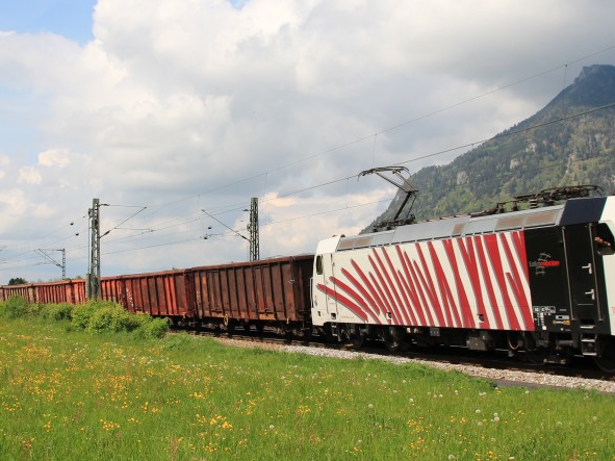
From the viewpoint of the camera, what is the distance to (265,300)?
28472 mm

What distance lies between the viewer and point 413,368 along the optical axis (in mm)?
17164

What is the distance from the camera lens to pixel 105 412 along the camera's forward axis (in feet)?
29.1

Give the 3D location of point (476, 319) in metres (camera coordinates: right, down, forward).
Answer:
(4.59, 2.47, 18.82)

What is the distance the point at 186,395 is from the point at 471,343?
10.9 m

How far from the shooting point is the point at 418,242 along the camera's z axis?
20510 mm

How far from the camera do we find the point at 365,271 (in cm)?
2290

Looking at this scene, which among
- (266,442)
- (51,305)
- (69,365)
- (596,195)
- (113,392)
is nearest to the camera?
(266,442)

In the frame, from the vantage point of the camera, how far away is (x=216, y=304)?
3169cm

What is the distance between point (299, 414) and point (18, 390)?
4.46 m

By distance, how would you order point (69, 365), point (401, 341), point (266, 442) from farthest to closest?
point (401, 341)
point (69, 365)
point (266, 442)

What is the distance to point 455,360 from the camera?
786 inches

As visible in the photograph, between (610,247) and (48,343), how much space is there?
51.3 feet

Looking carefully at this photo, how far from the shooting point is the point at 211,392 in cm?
1120

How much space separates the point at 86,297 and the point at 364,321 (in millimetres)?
25448

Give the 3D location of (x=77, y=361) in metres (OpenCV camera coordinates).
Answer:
(-5.24, 2.99, 15.06)

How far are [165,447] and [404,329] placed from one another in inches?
636

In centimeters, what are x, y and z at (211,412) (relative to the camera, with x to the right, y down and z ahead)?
(-135, 256, 938)

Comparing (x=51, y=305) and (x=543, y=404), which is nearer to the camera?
(x=543, y=404)

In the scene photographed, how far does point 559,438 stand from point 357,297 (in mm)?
15011

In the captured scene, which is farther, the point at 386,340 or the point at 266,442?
the point at 386,340

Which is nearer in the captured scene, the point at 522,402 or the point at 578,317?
the point at 522,402

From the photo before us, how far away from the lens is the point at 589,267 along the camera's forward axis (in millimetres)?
15590
